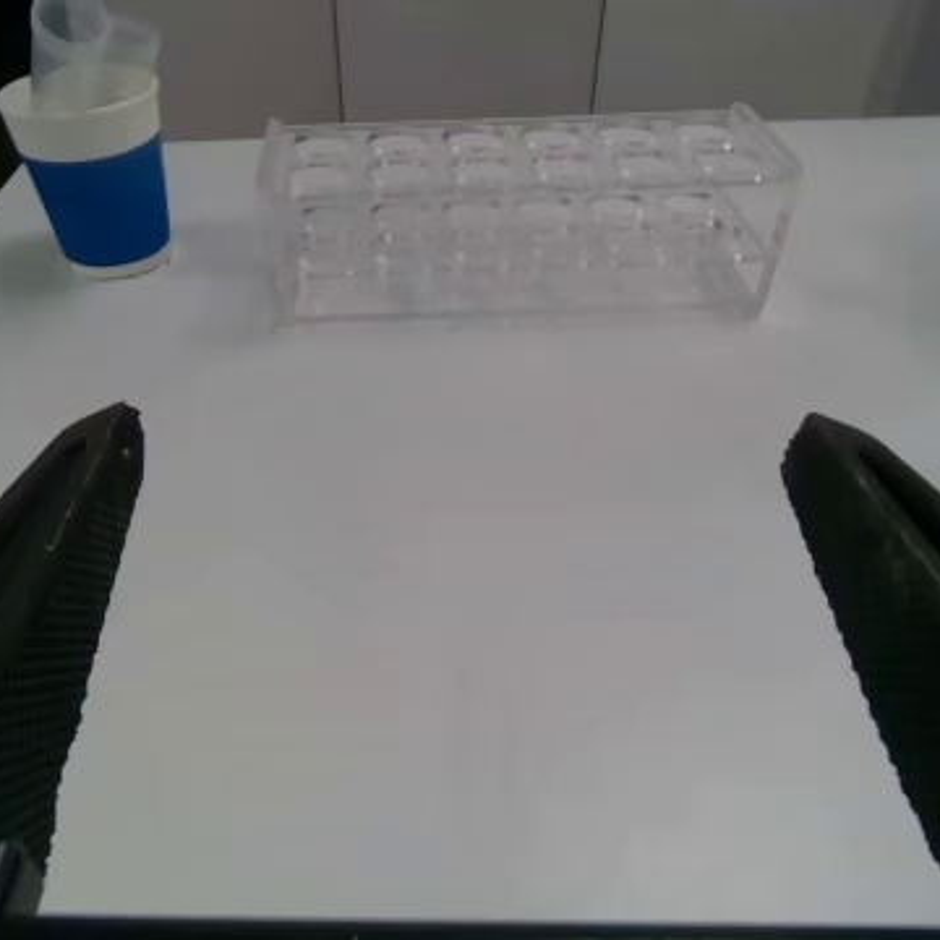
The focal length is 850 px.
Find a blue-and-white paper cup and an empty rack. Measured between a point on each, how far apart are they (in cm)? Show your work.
Blue-and-white paper cup: pixel (100, 171), depth ≈ 40.9 cm
Empty rack: pixel (523, 215), depth ≈ 38.3 cm
Gap in the image plane ≈ 20.4 cm
Depth gap = 40.9 − 38.3 = 2.6 cm
Distance = √(gap in the image plane² + depth gap²) = √(20.4² + 2.6²) = 20.6 cm
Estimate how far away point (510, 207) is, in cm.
38.1
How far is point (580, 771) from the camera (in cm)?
23.9
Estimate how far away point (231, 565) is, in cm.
30.0
